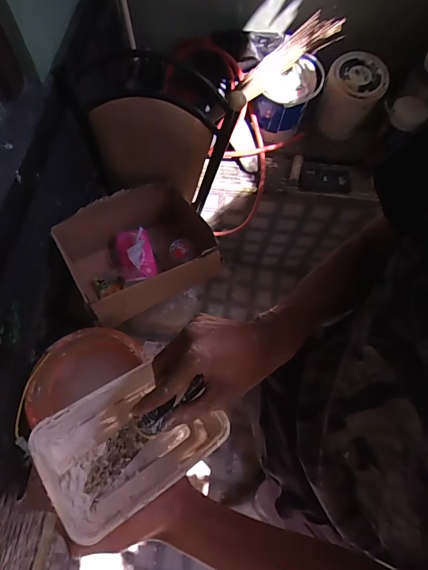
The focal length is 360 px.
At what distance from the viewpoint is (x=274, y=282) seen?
5.330 ft

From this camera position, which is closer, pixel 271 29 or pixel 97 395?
pixel 97 395

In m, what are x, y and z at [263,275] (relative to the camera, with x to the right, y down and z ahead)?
(0.224, -0.043, 1.631)

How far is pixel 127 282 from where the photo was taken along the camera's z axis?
1.007 metres

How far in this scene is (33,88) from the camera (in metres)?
0.760

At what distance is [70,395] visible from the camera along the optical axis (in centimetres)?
90.2

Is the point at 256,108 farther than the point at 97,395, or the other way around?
the point at 256,108

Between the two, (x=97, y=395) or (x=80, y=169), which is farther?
(x=80, y=169)

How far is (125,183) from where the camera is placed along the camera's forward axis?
1.070 meters

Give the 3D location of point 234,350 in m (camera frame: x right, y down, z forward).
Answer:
(0.019, 0.059, 0.330)

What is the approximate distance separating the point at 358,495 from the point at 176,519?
7.92 inches

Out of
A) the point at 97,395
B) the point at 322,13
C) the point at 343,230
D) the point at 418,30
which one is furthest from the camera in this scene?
the point at 343,230

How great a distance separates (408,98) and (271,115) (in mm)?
400

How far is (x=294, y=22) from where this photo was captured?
3.285 ft

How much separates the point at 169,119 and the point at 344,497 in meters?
0.809

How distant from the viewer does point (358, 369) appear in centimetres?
35.0

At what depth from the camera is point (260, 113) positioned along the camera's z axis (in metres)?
1.118

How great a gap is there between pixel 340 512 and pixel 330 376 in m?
0.151

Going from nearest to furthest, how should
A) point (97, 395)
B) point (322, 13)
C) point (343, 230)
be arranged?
point (97, 395)
point (322, 13)
point (343, 230)

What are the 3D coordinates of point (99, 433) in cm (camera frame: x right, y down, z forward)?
(-12.0, 15.6, 38.0)

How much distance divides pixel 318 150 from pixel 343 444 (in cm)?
115.5

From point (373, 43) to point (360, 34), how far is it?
67 mm

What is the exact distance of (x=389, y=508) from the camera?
1.140 ft
